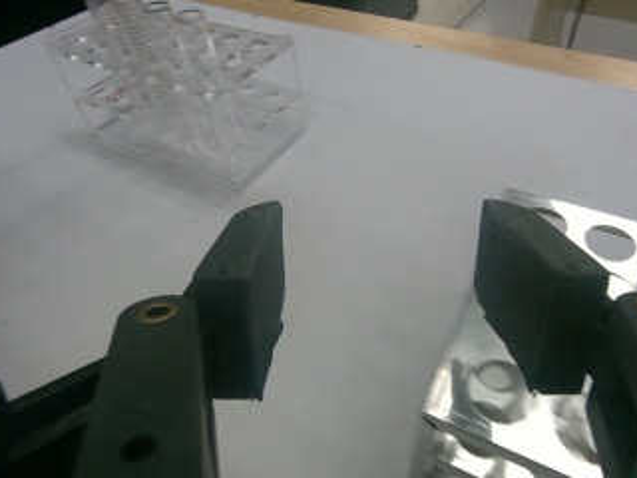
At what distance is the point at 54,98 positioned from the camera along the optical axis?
0.40 meters

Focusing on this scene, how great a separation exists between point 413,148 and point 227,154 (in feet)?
0.43

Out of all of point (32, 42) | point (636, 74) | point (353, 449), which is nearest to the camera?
point (353, 449)

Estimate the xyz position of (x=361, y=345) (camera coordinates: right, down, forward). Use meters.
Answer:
(0.021, 0.052, 0.211)

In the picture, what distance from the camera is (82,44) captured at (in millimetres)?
308

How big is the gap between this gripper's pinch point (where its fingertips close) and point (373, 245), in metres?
0.14

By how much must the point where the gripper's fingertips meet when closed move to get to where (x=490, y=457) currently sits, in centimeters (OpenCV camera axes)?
(3.8, 6.3, 2.3)

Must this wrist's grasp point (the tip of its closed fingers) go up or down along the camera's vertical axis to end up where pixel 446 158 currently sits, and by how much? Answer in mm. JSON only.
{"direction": "up", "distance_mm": 63}

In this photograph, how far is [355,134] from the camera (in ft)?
1.08

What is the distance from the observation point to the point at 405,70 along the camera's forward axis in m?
0.39

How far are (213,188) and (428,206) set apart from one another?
14.5 cm

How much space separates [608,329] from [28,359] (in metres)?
0.25

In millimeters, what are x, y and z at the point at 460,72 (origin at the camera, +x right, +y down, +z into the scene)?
(128, -149, 378)

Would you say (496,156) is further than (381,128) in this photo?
No

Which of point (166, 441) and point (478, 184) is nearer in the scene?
point (166, 441)

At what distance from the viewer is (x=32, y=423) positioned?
0.07 metres

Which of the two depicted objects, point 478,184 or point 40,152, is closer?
point 478,184

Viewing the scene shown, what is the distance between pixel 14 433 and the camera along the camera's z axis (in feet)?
0.21

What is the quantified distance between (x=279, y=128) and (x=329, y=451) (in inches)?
9.07

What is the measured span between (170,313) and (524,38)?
2274 millimetres

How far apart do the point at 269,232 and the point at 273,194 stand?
0.659ft

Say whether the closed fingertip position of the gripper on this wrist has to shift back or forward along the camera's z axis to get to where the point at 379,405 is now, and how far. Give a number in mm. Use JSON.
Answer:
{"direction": "forward", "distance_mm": 79}

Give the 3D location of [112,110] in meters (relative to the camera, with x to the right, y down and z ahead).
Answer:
(-0.149, -0.094, 0.326)

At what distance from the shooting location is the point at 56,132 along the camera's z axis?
363 mm

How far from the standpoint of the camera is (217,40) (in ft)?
0.96

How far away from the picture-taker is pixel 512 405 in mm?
114

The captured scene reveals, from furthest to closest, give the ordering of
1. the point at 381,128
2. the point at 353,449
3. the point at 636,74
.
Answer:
the point at 636,74, the point at 381,128, the point at 353,449
